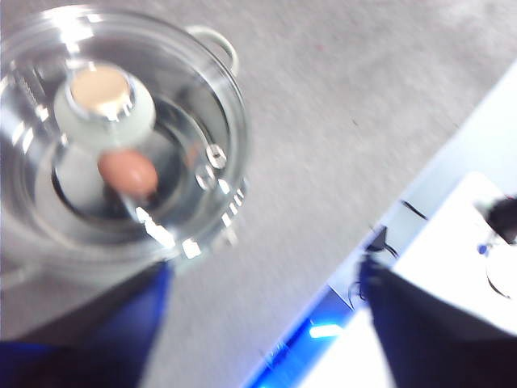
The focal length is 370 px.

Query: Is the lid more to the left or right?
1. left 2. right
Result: 1
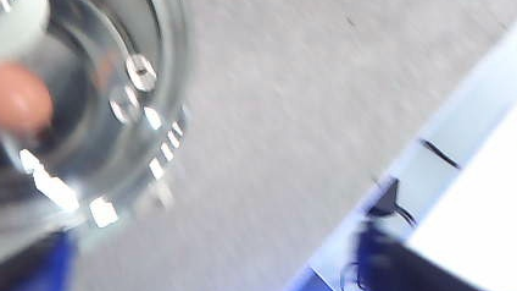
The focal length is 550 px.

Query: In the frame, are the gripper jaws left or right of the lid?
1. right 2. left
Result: 1
